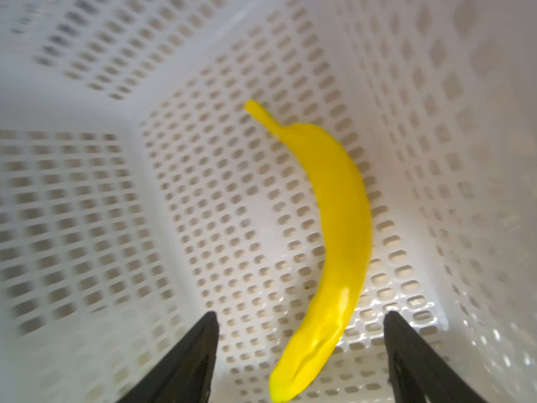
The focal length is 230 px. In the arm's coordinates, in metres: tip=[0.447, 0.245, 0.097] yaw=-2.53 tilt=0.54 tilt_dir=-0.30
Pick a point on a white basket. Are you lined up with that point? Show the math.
White basket: pixel (152, 212)
Where the gripper would land: (333, 278)
Offset right in the image: about -0.167 m
Offset up in the image: about 0.033 m
Image right, in the arm's axes = (cos(yaw), sin(yaw)) = (cos(-2.53), sin(-2.53)) = (-0.819, -0.574)
Image up, in the arm's axes = (-sin(yaw), cos(yaw)) = (0.574, -0.819)
Move = offset right * image right + offset up * image up = -0.167 * (-0.819, -0.574) + 0.033 * (0.574, -0.819) = (0.156, 0.069) m
Target = tip + move = (0.447, 0.245) + (0.156, 0.069) = (0.603, 0.314) m
Distance to move = sqrt(0.156^2 + 0.069^2) = 0.171 m
Lined up (within 0.02 m)? 0.171 >= 0.02, so no
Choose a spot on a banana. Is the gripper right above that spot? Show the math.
Banana: pixel (329, 165)
Where the gripper would land: (333, 278)
Offset right in the image: about -0.004 m
Offset up in the image: about 0.070 m
Image right, in the arm's axes = (cos(yaw), sin(yaw)) = (cos(-2.53), sin(-2.53)) = (-0.819, -0.574)
Image up, in the arm's axes = (-sin(yaw), cos(yaw)) = (0.574, -0.819)
Move = offset right * image right + offset up * image up = -0.004 * (-0.819, -0.574) + 0.070 * (0.574, -0.819) = (0.043, -0.055) m
Target = tip + move = (0.447, 0.245) + (0.043, -0.055) = (0.490, 0.190) m
Distance to move = sqrt(0.043^2 + (-0.055)^2) = 0.070 m
Lined up (within 0.02 m)? 0.070 >= 0.02, so no
